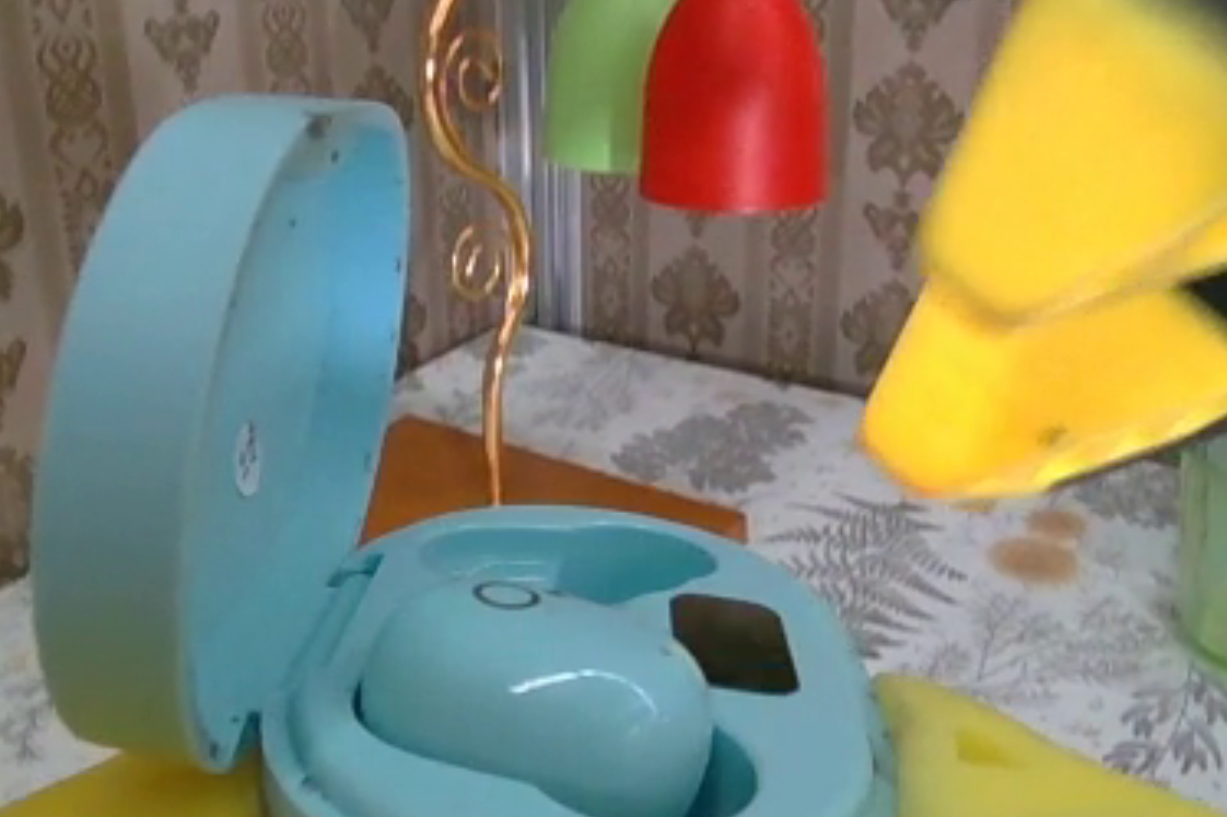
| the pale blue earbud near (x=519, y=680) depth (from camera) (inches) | 3 |
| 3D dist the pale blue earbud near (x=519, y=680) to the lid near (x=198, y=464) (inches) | 1 |
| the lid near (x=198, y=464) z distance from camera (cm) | 6 |
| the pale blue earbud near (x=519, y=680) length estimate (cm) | 2 |
